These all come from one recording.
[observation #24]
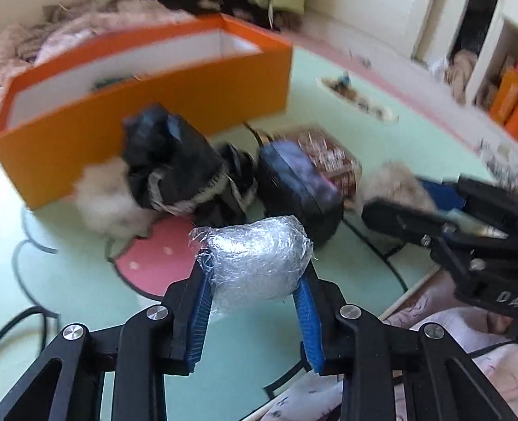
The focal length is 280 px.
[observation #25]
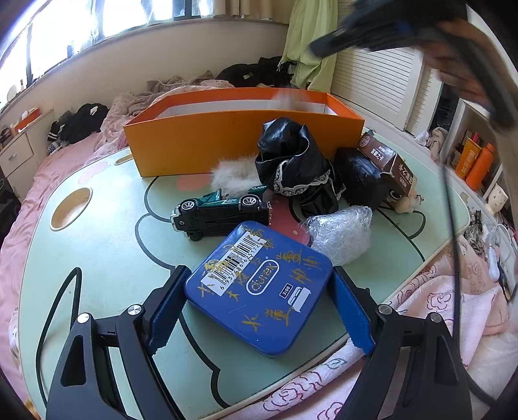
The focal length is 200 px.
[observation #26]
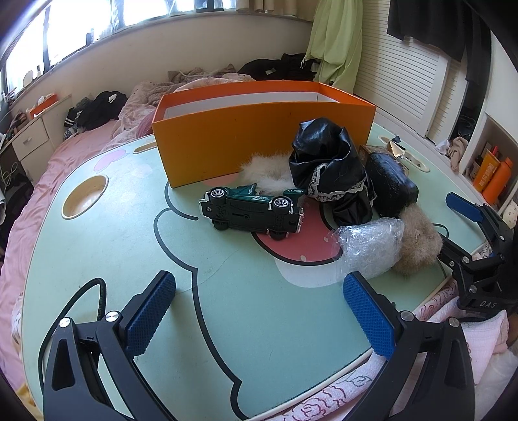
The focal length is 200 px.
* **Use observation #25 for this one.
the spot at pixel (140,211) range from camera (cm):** 16.0
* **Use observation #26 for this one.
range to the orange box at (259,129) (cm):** 15.7
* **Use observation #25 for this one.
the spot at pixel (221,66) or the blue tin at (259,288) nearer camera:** blue tin at (259,288)
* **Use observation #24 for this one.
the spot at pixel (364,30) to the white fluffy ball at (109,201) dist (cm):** 103.2
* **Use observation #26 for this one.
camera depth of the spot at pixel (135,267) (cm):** 11.7
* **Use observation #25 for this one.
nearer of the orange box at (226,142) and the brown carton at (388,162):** brown carton
